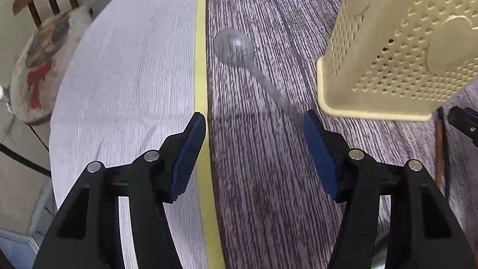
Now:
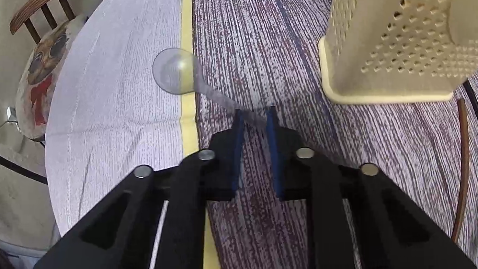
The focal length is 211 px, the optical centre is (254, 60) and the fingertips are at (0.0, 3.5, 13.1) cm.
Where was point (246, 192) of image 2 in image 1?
[249, 183]
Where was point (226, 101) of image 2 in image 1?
[235, 104]
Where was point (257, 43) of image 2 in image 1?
[263, 56]
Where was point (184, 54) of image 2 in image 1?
[198, 60]
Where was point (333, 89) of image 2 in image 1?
[326, 102]
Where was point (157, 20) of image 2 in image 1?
[172, 24]
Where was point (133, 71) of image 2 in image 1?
[148, 69]
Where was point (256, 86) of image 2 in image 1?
[262, 94]
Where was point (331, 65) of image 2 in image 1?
[326, 82]
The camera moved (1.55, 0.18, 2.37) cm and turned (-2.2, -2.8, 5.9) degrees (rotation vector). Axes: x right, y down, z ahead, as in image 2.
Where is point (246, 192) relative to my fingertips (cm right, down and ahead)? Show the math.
Match in image 1: (249, 183)
Lens distortion: too large to triangulate
Depth ≈ 10.5 cm
Right of the camera ≈ -0.5 cm
Down from the camera ≈ 7.6 cm
From the fingertips = (right, down, depth) − fingertips = (-0.5, 7.6, 10.5) − (0.0, 3.5, 13.1) = (-0.5, 4.1, -2.6) cm
Between the fingers? no
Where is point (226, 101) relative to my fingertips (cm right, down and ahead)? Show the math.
Match in image 1: (235, 104)
Lens distortion: small
Corrected for the turn = (235, 104) rotated by (2.2, 2.8, -5.9) degrees = (250, 97)
Disparity in x = 250 − 226 = 24 px
Pixels from centre = 250 − 254 = -4 px
Depth = (focal length × move right − pixels from centre × move ahead) ÷ disparity = (211 × 1.55 − (-4) × 2.37) ÷ 24 = (327.05 − (-9.48)) ÷ 24 = 336.53 ÷ 24 = 14.0 cm
Right of the camera = (x − centre x) × depth ÷ focal length = (226 − 254) × 14.0 ÷ 211 = -1.9 cm
Down from the camera = (y − centre y) × depth ÷ focal length = (101 − 60) × 14.0 ÷ 211 = 2.7 cm
From the fingertips = (right, down, depth) − fingertips = (-1.9, 2.7, 14.0) − (0.0, 3.5, 13.1) = (-1.9, -0.8, 0.9) cm
Between the fingers? maybe
